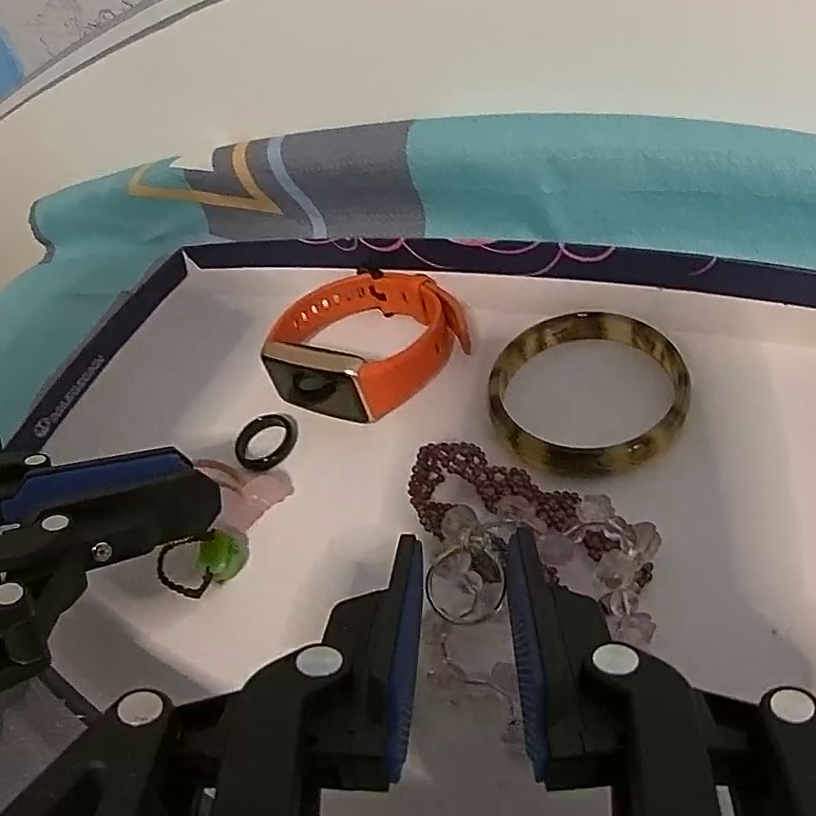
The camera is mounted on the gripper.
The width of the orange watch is 67mm.
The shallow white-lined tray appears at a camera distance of 125mm.
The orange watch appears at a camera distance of 181mm.
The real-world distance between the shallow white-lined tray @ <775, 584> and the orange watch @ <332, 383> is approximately 141mm.
